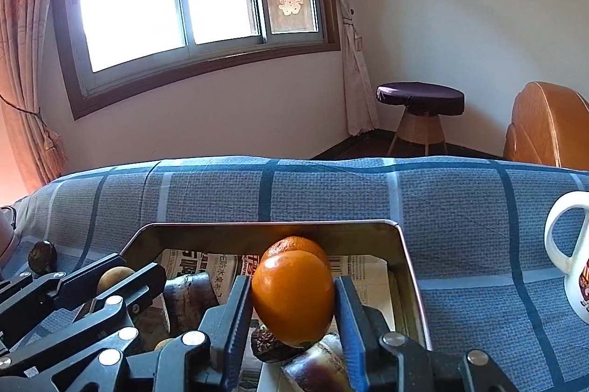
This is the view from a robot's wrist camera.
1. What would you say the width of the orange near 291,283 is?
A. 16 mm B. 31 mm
B.
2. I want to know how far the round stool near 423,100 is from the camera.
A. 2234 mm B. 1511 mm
B.
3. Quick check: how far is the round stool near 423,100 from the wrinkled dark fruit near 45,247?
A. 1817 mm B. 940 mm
A.
